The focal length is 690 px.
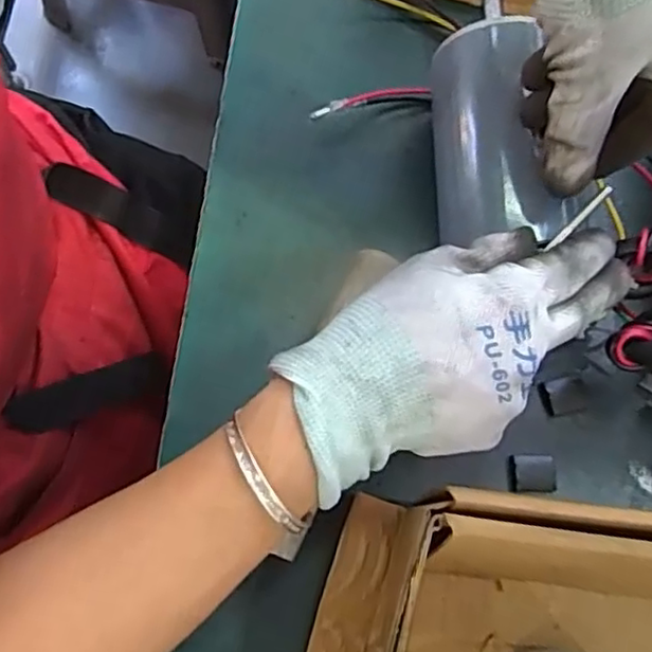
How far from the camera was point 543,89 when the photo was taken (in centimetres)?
32.2

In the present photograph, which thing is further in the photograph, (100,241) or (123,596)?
(100,241)

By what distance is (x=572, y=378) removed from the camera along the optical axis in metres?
0.38

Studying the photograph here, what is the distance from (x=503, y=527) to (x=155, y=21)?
1.20 meters

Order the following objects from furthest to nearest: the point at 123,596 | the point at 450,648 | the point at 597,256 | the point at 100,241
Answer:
1. the point at 100,241
2. the point at 450,648
3. the point at 597,256
4. the point at 123,596

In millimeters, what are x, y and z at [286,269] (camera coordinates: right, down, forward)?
(-22, -32, 390)

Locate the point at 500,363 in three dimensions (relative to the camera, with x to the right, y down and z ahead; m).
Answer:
(0.067, 0.015, 0.267)

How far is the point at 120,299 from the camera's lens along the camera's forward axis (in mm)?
432

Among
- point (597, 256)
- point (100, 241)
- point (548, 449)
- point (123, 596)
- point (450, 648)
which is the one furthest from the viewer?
point (100, 241)

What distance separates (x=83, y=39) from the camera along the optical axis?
4.055 ft

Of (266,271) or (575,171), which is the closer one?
(575,171)

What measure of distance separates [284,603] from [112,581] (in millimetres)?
123

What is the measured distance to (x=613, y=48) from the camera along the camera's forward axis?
252 millimetres

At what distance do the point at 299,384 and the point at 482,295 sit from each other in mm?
78

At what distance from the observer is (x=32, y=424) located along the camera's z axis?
14.65 inches

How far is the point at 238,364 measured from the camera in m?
0.37

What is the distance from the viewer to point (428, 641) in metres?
0.34

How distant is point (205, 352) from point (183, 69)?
1016 mm

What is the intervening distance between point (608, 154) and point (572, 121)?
0.178 ft

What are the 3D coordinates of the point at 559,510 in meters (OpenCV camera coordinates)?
(0.091, 0.072, 0.269)

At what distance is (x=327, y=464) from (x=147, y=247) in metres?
0.24

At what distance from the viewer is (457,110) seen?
1.339 ft

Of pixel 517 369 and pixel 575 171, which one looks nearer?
pixel 517 369
